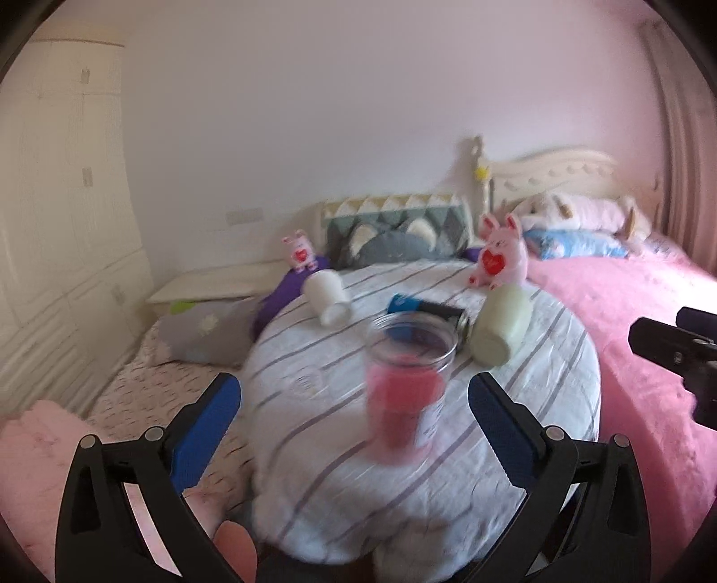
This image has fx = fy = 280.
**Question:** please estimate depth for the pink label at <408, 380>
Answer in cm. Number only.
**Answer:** 18.0

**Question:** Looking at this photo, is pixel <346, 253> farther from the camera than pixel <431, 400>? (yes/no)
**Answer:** Yes.

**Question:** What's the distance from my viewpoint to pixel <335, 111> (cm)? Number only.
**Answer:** 117.8

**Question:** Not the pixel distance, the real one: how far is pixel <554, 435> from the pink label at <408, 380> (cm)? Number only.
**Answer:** 12.2

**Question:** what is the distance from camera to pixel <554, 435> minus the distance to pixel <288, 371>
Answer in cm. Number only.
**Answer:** -30.3

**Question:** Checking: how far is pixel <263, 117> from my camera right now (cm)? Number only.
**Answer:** 121.4

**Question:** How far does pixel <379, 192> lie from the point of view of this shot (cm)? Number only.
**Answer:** 135.1

